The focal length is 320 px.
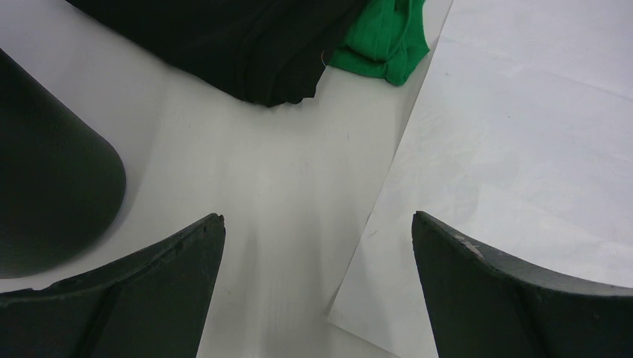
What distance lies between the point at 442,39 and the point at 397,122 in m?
0.10

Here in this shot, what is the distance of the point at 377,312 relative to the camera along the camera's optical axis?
0.586ft

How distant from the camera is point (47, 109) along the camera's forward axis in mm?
151

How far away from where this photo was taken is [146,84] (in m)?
0.25

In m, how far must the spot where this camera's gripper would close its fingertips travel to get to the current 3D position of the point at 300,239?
0.05

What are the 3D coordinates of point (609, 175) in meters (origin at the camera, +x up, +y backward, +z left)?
(0.003, -0.224, -0.202)

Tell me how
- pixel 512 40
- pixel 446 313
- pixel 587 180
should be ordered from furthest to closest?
pixel 512 40 > pixel 587 180 > pixel 446 313

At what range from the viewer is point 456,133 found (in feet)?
0.77

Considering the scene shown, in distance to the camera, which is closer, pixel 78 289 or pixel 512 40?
pixel 78 289

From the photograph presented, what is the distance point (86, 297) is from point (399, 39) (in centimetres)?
25.8

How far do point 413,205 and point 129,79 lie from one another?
23.2 cm

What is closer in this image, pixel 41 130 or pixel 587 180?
pixel 41 130

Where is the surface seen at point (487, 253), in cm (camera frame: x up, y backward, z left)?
(-2.2, -9.4, -4.9)

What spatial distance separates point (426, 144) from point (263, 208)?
123 mm

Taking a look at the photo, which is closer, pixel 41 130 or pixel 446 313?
pixel 446 313

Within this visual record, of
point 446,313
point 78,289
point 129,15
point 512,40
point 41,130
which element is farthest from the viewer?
point 512,40

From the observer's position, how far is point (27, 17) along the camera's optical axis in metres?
0.27

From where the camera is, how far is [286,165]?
0.22 meters

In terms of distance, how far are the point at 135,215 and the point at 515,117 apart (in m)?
0.28

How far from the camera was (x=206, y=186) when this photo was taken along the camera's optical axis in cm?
20.9

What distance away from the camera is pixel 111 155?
7.89 inches

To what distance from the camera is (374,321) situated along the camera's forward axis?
0.579 ft

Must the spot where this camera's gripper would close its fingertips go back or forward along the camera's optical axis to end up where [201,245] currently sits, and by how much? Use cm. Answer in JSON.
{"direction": "back", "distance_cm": 3.1}

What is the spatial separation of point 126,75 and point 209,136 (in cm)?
9.1

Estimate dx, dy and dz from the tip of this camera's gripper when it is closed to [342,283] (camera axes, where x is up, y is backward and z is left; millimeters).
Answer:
(-41, -36, -14)

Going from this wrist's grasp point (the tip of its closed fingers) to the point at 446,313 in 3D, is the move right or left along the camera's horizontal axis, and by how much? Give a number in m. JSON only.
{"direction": "right", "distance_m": 0.044}

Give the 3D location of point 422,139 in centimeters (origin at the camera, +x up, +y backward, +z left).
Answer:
(3.0, -23.2, -7.3)
